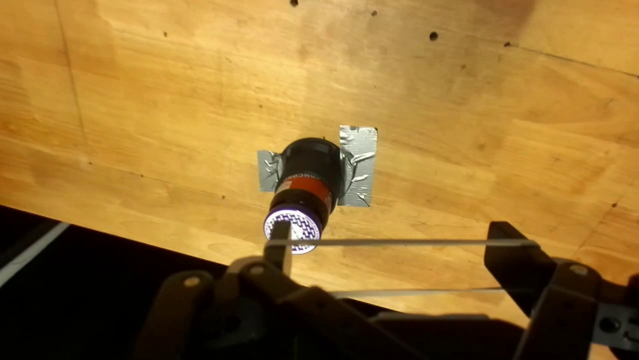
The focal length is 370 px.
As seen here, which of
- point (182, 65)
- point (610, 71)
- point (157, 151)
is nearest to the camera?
point (610, 71)

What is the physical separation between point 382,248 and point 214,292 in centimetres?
48.1

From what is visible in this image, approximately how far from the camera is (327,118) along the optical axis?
47.4cm

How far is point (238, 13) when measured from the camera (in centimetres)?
42.8

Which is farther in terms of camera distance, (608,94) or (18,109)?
(18,109)

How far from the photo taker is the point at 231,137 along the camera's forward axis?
51.2cm

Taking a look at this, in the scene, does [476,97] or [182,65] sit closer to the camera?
[476,97]

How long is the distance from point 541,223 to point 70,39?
67.4cm

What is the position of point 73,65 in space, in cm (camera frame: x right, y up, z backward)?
(-33.7, 15.8, -49.9)

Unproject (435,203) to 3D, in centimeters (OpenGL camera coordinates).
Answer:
(15.9, -3.0, -51.1)

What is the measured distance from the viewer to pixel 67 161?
586 mm

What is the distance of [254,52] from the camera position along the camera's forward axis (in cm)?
44.7

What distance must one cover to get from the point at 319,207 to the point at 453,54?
0.228 metres

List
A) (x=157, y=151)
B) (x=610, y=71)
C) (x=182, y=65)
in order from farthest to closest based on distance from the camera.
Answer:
(x=157, y=151)
(x=182, y=65)
(x=610, y=71)

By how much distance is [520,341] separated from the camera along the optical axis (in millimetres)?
81

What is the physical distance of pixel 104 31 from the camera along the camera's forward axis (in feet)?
1.531

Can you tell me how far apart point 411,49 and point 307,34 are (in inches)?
4.74

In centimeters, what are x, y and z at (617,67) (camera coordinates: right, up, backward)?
(31.5, 12.2, -39.1)

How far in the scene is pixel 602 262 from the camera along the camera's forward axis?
51.4 centimetres

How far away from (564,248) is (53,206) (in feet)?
2.694

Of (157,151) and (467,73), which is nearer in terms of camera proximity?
(467,73)

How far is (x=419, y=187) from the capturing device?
503 mm

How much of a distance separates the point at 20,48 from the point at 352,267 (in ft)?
1.877
